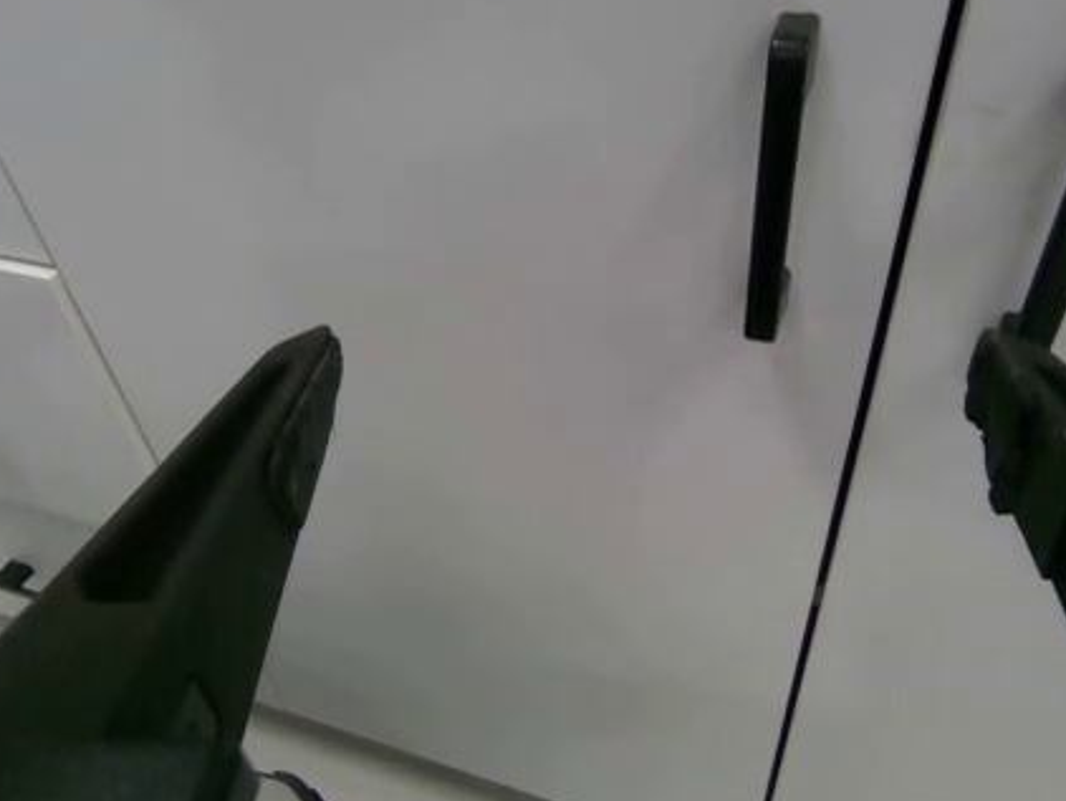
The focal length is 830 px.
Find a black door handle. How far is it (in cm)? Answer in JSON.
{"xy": [794, 41], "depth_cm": 17.7}
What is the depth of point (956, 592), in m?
0.31
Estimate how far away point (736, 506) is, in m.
0.32
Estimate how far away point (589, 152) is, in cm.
24.7
